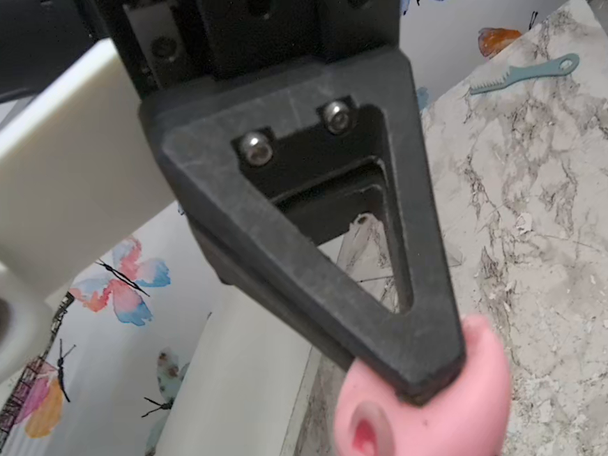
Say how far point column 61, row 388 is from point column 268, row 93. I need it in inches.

26 in.

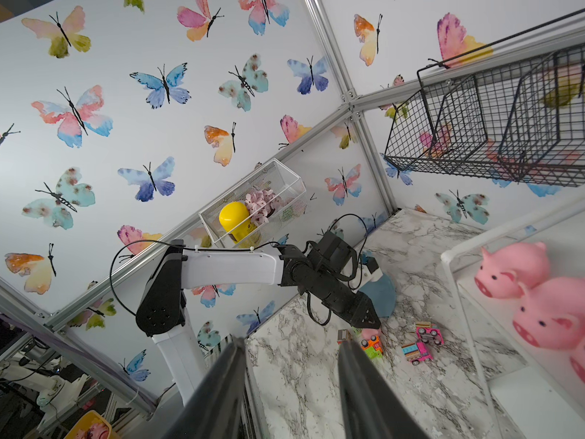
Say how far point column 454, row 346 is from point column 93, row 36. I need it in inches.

40 in.

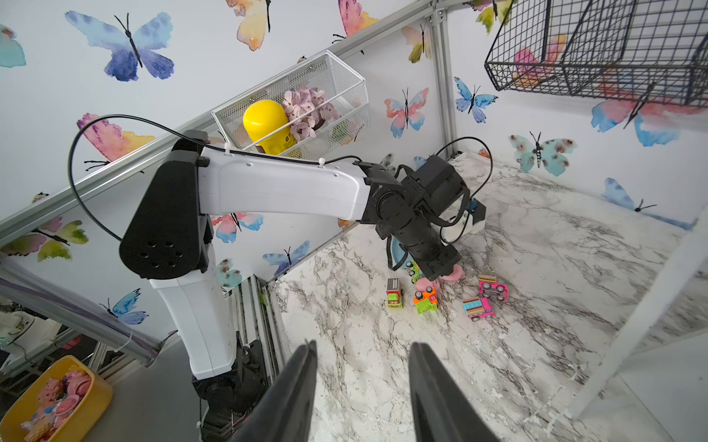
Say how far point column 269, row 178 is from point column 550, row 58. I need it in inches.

21 in.

